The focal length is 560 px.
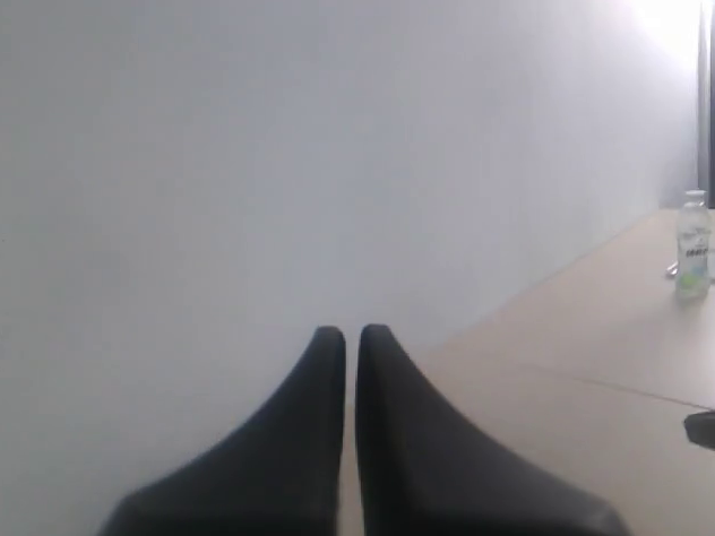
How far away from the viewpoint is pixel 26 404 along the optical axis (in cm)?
62.7

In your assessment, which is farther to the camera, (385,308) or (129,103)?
(385,308)

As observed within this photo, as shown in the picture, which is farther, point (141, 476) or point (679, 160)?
point (679, 160)

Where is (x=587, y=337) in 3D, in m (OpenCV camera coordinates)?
(0.451, 0.136, 1.110)

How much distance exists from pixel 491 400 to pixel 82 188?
26.95 inches

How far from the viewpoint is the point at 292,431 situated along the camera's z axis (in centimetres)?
7.5

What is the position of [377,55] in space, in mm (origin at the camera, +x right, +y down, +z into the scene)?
(34, -361, 937)

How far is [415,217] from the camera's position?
105.3 cm

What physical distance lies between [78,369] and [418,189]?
64.6 cm

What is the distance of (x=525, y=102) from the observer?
4.273ft

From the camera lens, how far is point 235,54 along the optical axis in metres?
0.747

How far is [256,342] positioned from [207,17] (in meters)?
0.449

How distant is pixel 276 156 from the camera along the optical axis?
81.2cm

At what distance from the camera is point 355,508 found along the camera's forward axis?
0.747 meters

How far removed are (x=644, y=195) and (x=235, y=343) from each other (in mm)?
1645

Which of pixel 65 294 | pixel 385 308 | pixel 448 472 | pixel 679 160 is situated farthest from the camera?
pixel 679 160

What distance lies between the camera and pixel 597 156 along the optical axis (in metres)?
1.622
